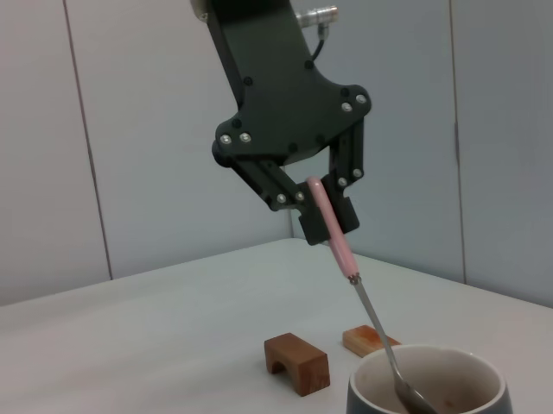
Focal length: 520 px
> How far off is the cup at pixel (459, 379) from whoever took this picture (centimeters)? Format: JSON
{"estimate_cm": 29.1}
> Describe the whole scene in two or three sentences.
A black mechanical gripper reaches down from the top of the view, grasping a utensil with a pink handle and a metal end that dips into a cup. A brown block with an arched cutout and a lighter orange-brown block sit on the white surface beside the cup. Plain pale panels with dark vertical seams stand behind the table.
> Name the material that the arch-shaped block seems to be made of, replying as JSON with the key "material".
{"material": "wood"}
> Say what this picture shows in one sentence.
A black robotic gripper holds a pink-handled utensil with its metal end inside a cup on a white table, with two small blocks nearby.
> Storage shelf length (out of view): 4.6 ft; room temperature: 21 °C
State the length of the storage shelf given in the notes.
The storage shelf is 4.6 ft long.
